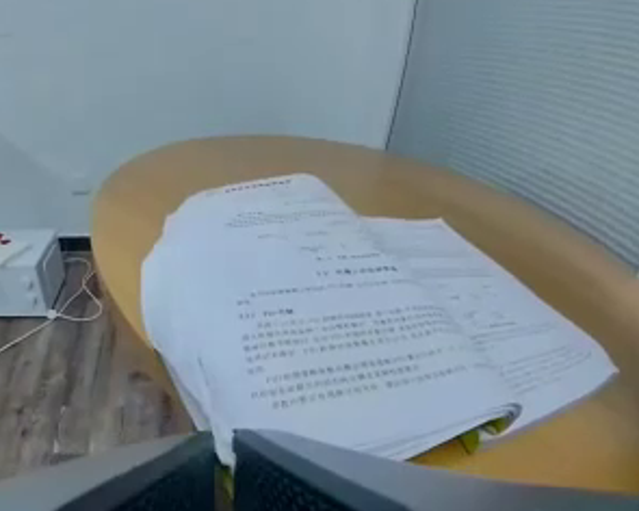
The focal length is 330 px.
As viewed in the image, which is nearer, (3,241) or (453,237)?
(453,237)

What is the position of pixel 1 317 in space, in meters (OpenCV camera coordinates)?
(-1.258, 0.244, 0.895)

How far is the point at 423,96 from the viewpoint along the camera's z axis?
1282 mm

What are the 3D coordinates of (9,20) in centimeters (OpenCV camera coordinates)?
(-118.0, -103.6, 79.1)

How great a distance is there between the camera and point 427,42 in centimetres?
121.9

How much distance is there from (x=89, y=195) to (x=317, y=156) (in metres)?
1.24

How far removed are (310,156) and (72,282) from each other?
4.102ft

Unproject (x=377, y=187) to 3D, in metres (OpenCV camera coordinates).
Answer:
(0.104, -0.118, 0.585)

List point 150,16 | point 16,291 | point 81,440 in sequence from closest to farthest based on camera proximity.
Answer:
1. point 81,440
2. point 16,291
3. point 150,16

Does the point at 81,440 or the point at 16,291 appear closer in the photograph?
the point at 81,440

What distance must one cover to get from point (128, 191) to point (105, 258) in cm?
16.5

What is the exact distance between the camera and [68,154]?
3.840 ft

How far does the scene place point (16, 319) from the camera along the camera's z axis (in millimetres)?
919

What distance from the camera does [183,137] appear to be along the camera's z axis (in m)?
1.38

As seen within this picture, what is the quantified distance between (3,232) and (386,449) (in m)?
1.58

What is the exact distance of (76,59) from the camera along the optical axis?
1.01m

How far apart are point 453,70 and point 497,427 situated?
1.29 meters

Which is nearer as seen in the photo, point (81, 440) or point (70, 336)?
point (81, 440)

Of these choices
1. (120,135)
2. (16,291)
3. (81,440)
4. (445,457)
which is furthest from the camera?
(120,135)

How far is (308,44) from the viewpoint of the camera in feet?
4.66

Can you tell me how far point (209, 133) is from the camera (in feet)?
4.69

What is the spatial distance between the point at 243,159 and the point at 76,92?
44.81 inches

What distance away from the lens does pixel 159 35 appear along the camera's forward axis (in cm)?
113.1
